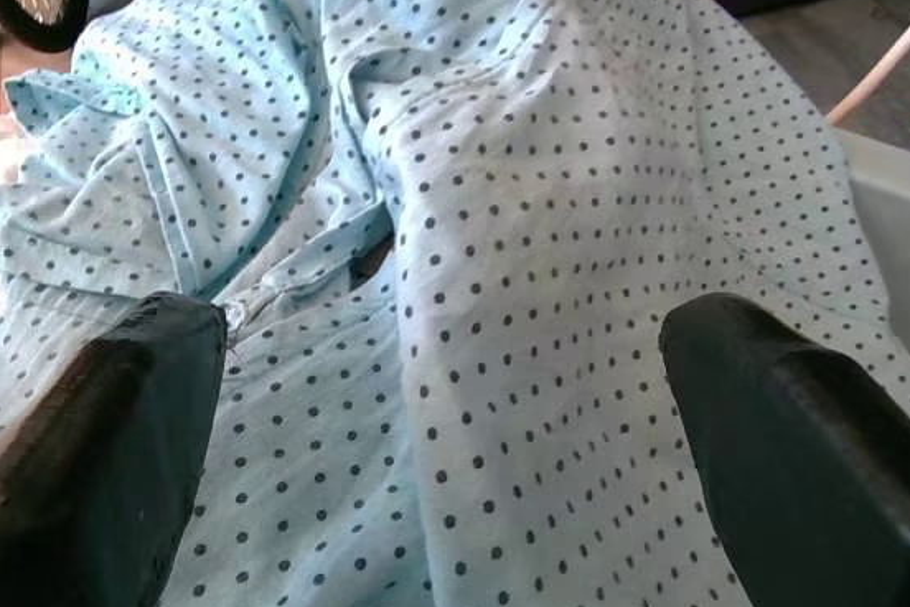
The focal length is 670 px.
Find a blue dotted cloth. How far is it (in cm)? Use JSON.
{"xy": [487, 78], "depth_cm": 14.9}
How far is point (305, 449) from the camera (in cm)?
12.4
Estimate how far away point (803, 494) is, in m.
0.067
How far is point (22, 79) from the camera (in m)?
0.217
